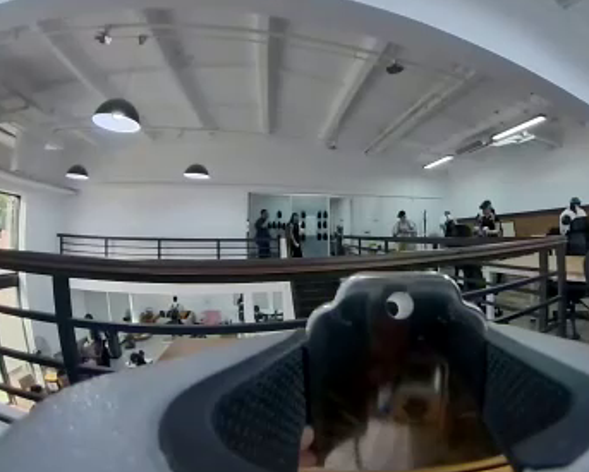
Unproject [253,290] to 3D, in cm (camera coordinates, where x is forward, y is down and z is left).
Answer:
(554.1, 111.2, 85.4)

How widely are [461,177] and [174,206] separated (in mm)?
6414

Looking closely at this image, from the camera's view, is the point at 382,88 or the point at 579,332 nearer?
the point at 579,332

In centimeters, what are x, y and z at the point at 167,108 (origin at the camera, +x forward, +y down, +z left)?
(459.3, -221.0, 247.6)

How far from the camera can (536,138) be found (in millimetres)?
3133

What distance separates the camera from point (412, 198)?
5306mm

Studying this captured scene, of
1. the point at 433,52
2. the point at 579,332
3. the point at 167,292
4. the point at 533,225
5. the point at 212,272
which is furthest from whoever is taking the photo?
the point at 167,292

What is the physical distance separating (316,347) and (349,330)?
0.012 meters

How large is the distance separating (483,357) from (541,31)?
271.5 cm

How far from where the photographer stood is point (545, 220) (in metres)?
3.457

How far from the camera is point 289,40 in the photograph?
9.419 ft

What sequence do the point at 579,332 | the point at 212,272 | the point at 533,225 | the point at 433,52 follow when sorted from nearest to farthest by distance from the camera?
the point at 212,272 < the point at 433,52 < the point at 579,332 < the point at 533,225

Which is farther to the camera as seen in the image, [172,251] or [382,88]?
[172,251]

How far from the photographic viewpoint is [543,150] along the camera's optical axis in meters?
3.367

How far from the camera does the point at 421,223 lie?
17.115ft

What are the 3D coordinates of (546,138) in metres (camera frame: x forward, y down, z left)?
(3.078, -1.831, -4.645)

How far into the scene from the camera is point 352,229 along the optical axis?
224.32 inches

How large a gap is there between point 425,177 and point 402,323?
237.89 inches

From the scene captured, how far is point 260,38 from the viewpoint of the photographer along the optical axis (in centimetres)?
290.9

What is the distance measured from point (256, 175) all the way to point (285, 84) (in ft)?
7.285

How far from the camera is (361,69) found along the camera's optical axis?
3.090 meters

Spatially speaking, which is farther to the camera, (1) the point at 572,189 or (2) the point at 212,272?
(1) the point at 572,189

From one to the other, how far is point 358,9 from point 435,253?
4.107ft
